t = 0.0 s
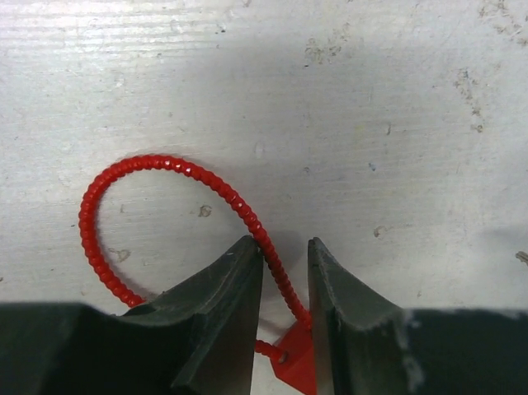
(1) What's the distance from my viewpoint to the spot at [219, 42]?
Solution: Its depth is about 12.5 centimetres.
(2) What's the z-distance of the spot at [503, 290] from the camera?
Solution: It's roughly 18.3 centimetres from the lens.
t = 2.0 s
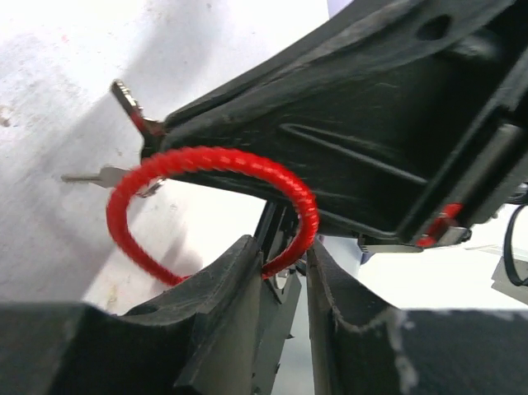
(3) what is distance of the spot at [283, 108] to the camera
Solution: It's roughly 9.7 centimetres from the lens.
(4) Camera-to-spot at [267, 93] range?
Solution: About 9.6 centimetres.
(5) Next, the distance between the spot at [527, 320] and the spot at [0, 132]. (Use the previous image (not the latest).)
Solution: It comes to 15.0 centimetres.
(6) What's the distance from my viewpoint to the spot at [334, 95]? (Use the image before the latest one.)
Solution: About 13.6 centimetres.
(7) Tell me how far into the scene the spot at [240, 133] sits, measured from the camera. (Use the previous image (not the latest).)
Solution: 13.6 centimetres, roughly.
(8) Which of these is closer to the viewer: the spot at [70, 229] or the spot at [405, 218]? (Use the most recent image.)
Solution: The spot at [405, 218], it seems.
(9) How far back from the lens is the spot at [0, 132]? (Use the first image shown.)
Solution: That's 12.6 centimetres.
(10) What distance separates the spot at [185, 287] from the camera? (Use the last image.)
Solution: Somewhere near 9.1 centimetres.
